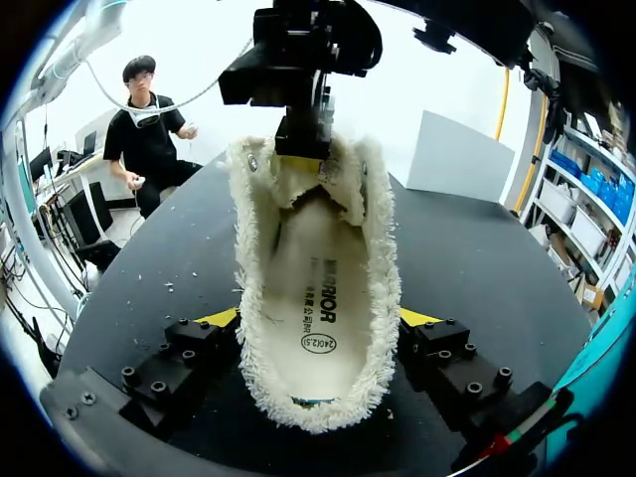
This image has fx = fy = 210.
How far is pixel (398, 405) from me, looking through this camera? -> The estimated depth of pixel (398, 405) from the camera is 8.3 centimetres.
Could you estimate how far the insole at (318, 299) is from the camera? -> From the lens, the insole at (318, 299) is about 11.9 centimetres away.
Need to know how much deeper pixel (400, 204) is than pixel (444, 292). -> Compared with pixel (444, 292), pixel (400, 204) is farther from the lens by 12.7 centimetres.
How far does the camera sit from pixel (232, 266)? -> Seen from the camera, pixel (232, 266) lies at a depth of 16.1 centimetres.
